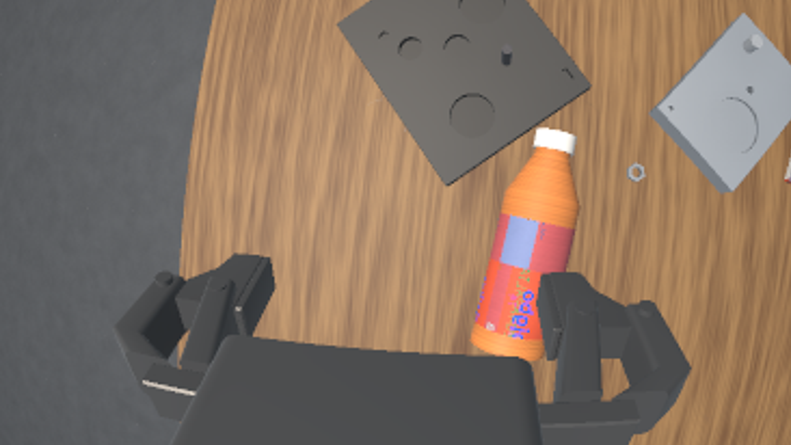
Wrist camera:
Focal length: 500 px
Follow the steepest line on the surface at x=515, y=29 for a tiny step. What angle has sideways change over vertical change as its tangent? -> 90°
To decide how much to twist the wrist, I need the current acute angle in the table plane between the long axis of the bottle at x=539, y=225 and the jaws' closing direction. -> 80°
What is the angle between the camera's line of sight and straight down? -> 12°
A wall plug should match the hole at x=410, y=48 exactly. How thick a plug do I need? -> 2.0 cm
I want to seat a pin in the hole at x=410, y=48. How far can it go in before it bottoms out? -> 0.8 cm
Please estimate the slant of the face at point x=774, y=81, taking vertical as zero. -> 90°
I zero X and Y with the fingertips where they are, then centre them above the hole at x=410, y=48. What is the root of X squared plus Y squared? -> 15.2 cm
